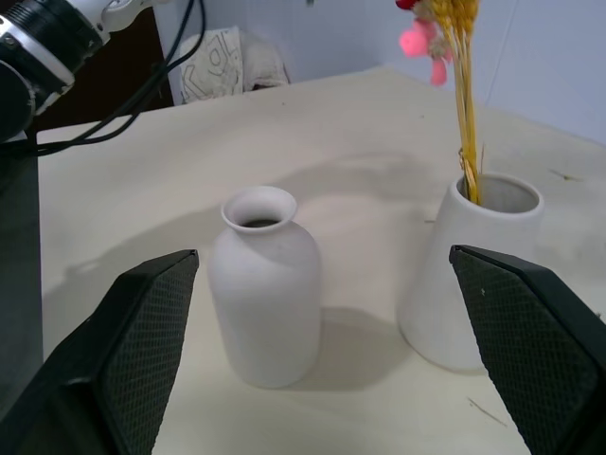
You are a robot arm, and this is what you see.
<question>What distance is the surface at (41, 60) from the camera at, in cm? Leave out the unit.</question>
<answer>26</answer>
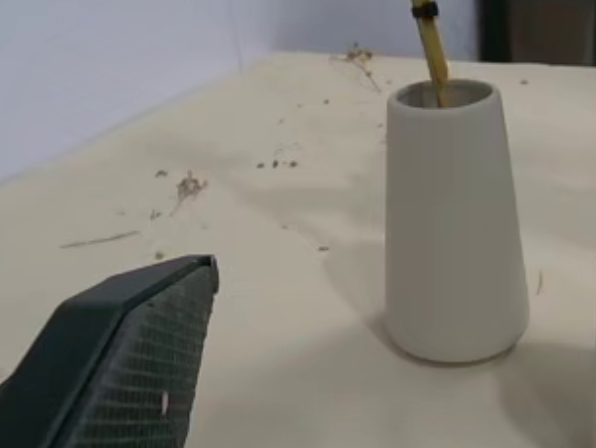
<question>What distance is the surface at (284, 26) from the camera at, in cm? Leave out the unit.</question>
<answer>94</answer>
